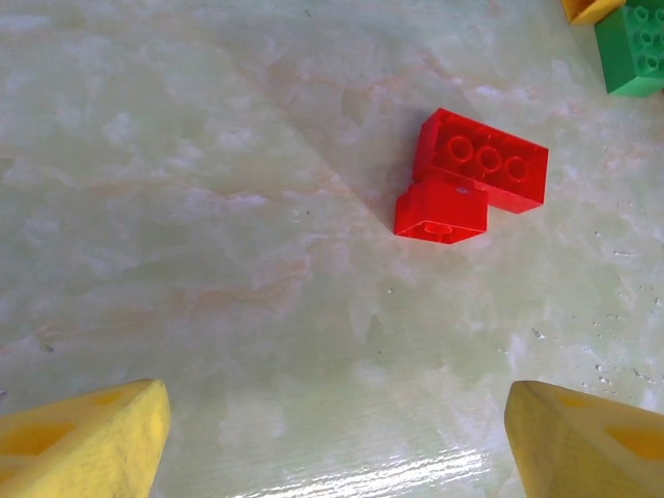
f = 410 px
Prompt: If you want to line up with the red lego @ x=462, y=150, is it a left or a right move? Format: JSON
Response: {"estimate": "right"}

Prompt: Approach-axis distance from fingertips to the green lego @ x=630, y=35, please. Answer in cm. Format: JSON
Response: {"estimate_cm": 21.0}

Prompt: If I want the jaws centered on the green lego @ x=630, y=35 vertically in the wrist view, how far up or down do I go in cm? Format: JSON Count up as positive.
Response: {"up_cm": 6.6}

